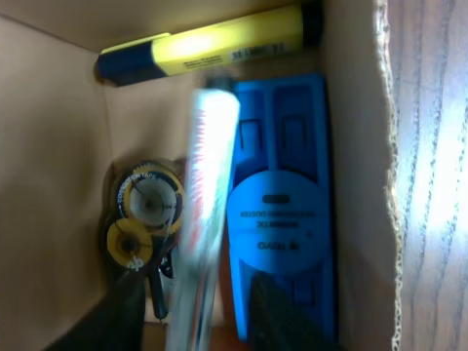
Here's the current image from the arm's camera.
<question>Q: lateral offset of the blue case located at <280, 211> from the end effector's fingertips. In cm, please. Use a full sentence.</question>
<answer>Relative to the jaws, the side-to-side position of the blue case located at <280, 211> is 4.3 cm right.</answer>
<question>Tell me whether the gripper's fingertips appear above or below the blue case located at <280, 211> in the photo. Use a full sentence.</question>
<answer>In the photo, the gripper's fingertips are below the blue case located at <280, 211>.</answer>
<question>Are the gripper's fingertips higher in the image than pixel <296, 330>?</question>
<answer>Yes.</answer>
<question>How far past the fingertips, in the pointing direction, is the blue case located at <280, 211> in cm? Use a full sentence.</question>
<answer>The approach-axis offset between the TCP and the blue case located at <280, 211> is 6.1 cm.</answer>
